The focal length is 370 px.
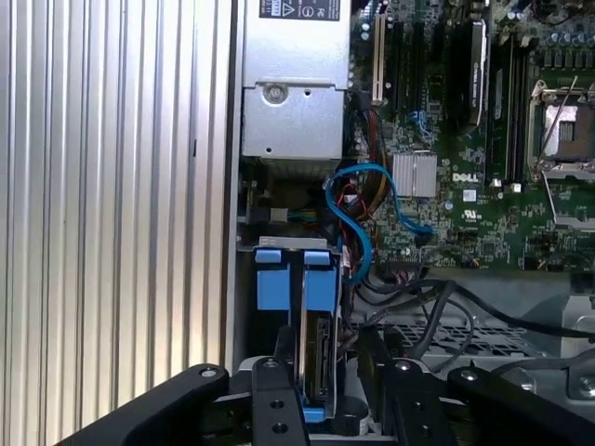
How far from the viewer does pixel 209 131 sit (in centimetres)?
39.5

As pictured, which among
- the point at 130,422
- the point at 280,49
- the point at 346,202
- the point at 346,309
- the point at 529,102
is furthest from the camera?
the point at 529,102

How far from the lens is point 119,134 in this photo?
1.288 ft

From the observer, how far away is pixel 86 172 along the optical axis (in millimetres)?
393

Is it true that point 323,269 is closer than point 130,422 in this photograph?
No

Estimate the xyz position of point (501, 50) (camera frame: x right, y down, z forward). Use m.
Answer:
(0.200, -0.173, 0.355)

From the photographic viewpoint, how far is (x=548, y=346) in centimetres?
31.3

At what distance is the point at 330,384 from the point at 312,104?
18.5 cm

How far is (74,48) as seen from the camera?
391 millimetres

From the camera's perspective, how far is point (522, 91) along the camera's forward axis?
1.187 ft

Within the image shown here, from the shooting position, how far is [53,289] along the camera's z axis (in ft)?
1.302

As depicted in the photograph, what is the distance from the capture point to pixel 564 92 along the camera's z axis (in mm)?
368

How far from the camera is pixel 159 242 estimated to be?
1.299 ft

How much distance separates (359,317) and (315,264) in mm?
169

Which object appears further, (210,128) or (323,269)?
(210,128)

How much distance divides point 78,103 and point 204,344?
0.293m

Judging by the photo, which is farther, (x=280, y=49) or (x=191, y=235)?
(x=191, y=235)

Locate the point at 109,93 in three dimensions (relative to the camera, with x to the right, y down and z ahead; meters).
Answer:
(-0.201, -0.145, 0.391)

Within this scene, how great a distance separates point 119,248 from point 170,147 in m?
0.123

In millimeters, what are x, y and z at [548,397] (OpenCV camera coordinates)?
(206, 139, 299)

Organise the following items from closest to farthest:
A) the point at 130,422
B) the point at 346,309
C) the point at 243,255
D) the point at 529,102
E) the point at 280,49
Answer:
the point at 130,422, the point at 280,49, the point at 243,255, the point at 346,309, the point at 529,102

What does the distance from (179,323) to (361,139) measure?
27.0 cm

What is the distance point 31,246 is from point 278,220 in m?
0.296
